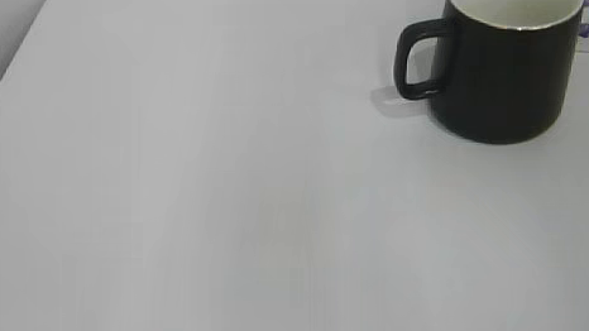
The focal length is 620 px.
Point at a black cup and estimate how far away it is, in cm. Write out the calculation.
Position in the image: (520, 90)
Opposite edges: (404, 29), (570, 65)
Size in the image = √((570 - 404)² + (65 - 29)²) = 170 px
Physical size ≈ 10.4 cm
Distance = focal length × physical size / size in the image = 620 × 10.4 / 170 = 37.9 cm
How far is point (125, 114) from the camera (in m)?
0.456
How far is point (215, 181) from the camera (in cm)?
40.4
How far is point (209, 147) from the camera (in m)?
0.427
